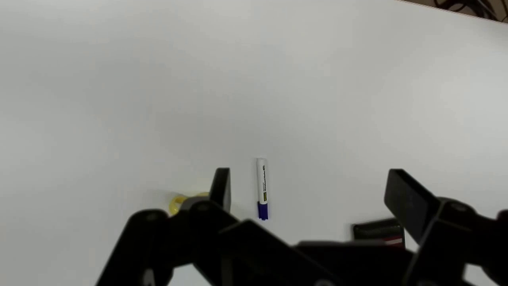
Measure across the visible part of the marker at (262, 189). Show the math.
True span: about 13.0 cm
Endpoints: (261, 158), (263, 220)
Span in pixels = sqrt((263 - 261)^2 + (220 - 158)^2) = 62 px
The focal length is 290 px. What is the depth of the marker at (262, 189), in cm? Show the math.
Depth = focal length * true span / span in pixels = 290 * 13.0 / 62 = 60.8 cm
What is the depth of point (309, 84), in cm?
54.0
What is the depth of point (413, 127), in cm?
57.4
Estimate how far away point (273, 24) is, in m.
0.51
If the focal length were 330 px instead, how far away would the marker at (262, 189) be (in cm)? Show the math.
Depth = focal length * true span / span in pixels = 330 * 13.0 / 62 = 69.2 cm
